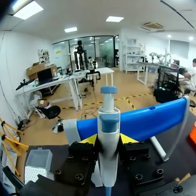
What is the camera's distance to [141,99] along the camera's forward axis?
78.14 inches

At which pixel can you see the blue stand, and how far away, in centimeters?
[153, 119], 13.1 centimeters

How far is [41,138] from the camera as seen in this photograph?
1.256 m

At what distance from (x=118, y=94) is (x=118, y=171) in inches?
84.65

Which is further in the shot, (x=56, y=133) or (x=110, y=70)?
(x=110, y=70)

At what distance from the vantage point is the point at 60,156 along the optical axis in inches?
11.96

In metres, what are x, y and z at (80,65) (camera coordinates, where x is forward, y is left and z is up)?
(2.752, 0.604, 1.108)

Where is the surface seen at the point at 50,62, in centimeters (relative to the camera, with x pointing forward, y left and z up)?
(416.5, 275.4, 202.9)

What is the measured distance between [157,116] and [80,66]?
2963mm

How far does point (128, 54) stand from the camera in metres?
3.775

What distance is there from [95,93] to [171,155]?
2.357 meters

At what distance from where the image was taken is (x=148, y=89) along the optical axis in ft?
7.964

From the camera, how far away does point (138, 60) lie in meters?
3.984

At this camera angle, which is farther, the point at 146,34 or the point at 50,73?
the point at 146,34

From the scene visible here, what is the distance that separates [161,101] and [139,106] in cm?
68.8

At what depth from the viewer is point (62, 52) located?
15.212 ft

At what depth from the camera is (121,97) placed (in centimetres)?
216.3

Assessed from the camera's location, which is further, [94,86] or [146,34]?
[146,34]

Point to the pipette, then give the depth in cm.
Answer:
(108, 118), 8.1 cm
